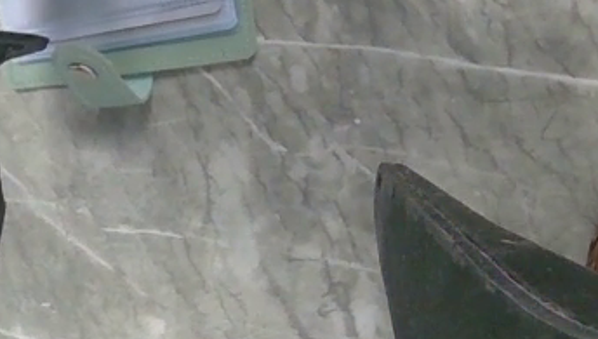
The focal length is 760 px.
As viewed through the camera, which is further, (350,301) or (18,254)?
(18,254)

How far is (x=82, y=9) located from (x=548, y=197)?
17.6 centimetres

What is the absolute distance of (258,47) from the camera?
0.893 feet

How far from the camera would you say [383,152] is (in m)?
0.266

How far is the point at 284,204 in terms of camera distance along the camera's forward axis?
0.274 m

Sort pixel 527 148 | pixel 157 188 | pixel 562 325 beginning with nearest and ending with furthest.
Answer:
pixel 562 325
pixel 527 148
pixel 157 188

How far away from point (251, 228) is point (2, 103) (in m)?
0.113

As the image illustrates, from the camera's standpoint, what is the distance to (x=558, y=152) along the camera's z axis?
0.257 metres

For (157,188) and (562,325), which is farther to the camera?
(157,188)

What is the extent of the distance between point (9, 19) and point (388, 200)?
0.200 metres

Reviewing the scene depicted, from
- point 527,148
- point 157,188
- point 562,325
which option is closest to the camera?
point 562,325

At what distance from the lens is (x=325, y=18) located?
0.875 feet

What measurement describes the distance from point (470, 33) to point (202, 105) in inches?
3.83

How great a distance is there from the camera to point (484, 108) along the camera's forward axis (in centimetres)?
26.0

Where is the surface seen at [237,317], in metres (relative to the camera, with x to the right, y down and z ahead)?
(-0.023, 0.053, 0.279)

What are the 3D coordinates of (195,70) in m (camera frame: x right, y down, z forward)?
(-0.039, -0.037, 0.277)

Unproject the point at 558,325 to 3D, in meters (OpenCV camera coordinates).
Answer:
(0.024, 0.015, 0.077)

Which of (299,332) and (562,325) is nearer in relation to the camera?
(562,325)

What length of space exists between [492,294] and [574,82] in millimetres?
182

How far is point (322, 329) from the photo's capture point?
274mm

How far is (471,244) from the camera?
104 mm

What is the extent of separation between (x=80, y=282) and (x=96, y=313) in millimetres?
13

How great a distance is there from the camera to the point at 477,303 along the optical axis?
0.096 meters
